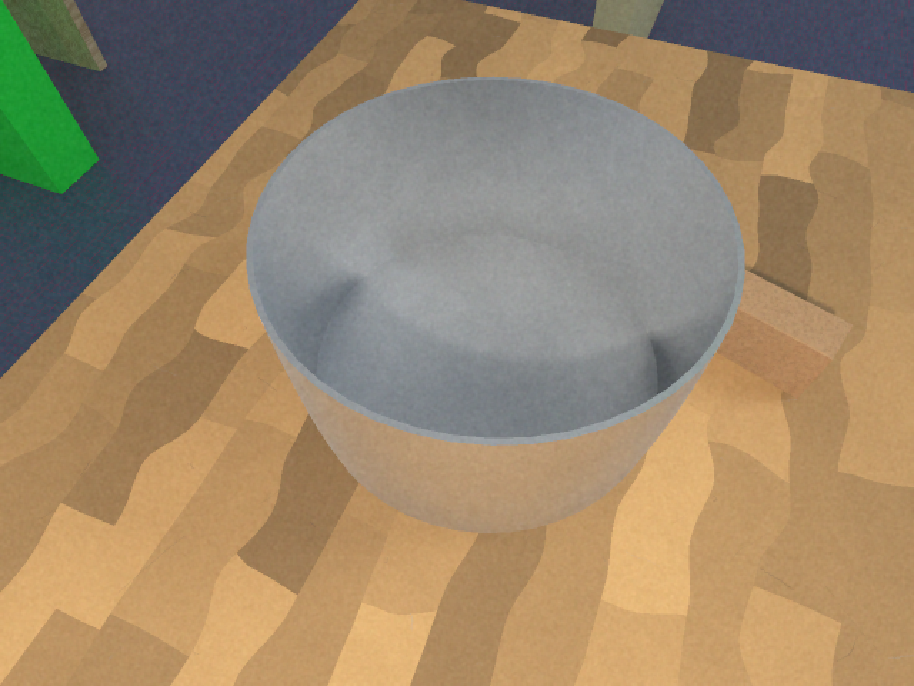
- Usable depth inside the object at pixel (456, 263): 11.7 centimeters
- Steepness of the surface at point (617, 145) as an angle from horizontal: 89°
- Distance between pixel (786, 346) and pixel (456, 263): 20.7 centimeters
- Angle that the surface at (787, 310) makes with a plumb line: 90°
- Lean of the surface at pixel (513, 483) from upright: 1°
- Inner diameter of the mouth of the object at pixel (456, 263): 21.7 centimeters
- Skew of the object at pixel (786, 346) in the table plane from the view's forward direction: 49°
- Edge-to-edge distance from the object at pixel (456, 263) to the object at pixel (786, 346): 1.6 centimeters
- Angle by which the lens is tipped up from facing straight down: 34°
